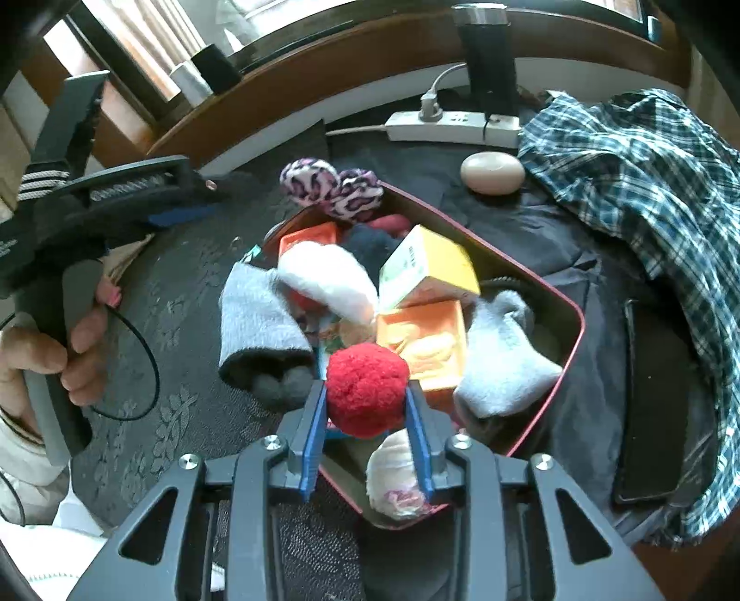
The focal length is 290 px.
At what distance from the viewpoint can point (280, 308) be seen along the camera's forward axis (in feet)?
0.583

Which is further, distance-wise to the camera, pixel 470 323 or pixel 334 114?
pixel 334 114

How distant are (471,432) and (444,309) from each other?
2.96 inches

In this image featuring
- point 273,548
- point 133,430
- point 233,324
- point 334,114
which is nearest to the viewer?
point 273,548

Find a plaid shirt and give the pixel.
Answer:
[648,185]

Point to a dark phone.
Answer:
[650,407]

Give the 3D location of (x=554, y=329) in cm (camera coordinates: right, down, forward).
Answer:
(13.1, 1.0, 16.4)

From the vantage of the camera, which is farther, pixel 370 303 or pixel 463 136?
pixel 463 136

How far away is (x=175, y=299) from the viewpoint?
0.369 metres

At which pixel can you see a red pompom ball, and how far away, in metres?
(366, 391), 0.108 metres

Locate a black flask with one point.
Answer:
(488, 56)

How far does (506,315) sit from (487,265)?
1.74 inches

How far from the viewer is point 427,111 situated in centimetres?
29.8

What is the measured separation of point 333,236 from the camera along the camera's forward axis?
226 millimetres

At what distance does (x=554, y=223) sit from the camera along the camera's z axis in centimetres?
21.8

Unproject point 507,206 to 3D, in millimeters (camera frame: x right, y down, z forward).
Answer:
(144, -110, 245)

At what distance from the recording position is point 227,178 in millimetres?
143

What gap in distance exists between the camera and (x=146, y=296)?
16.58 inches

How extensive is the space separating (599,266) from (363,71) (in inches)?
18.74

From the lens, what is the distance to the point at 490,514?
4.8 cm

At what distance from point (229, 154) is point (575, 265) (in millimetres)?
606

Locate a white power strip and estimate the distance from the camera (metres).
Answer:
[451, 127], 0.295 metres

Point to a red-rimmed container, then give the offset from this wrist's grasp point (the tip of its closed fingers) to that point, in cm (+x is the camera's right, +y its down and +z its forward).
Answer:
(568, 309), offset (12.4, -4.0, 1.3)
